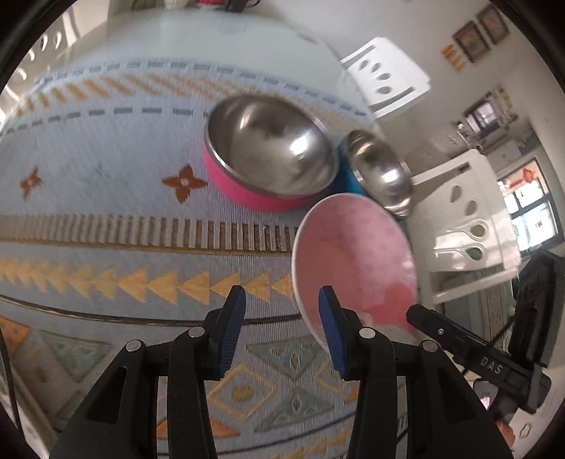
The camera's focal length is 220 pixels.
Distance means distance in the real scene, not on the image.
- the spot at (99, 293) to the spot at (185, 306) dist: 8 cm
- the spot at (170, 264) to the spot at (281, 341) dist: 11 cm
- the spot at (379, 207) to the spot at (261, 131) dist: 13 cm
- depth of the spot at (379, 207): 19 cm
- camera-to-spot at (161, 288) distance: 15 cm
